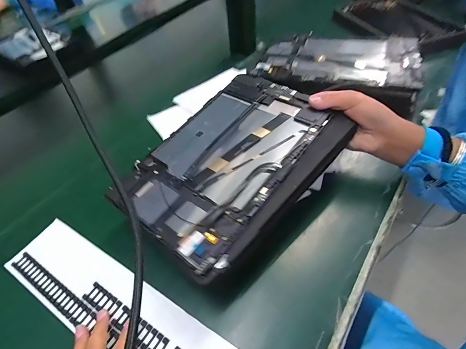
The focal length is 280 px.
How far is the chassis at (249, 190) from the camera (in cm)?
30.0
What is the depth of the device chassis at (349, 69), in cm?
44.0
